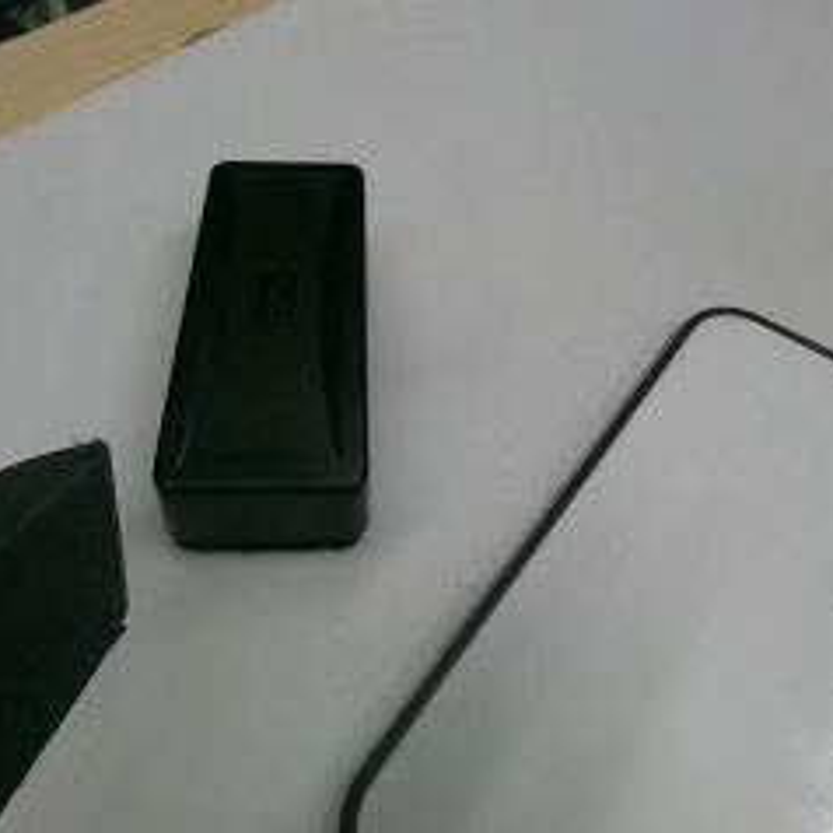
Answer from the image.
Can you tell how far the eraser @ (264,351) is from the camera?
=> 196 mm
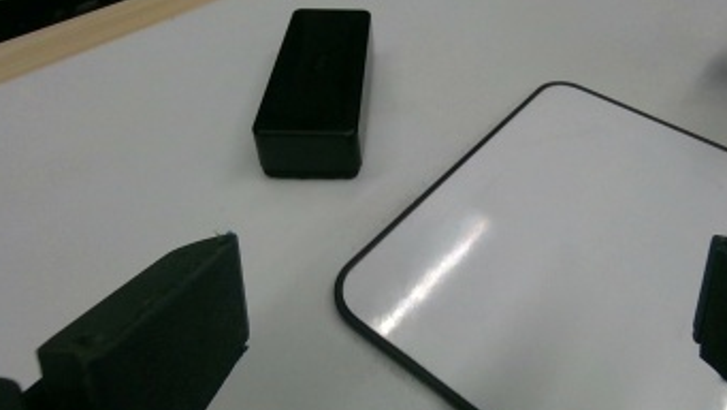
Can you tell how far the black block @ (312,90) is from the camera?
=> 235 mm
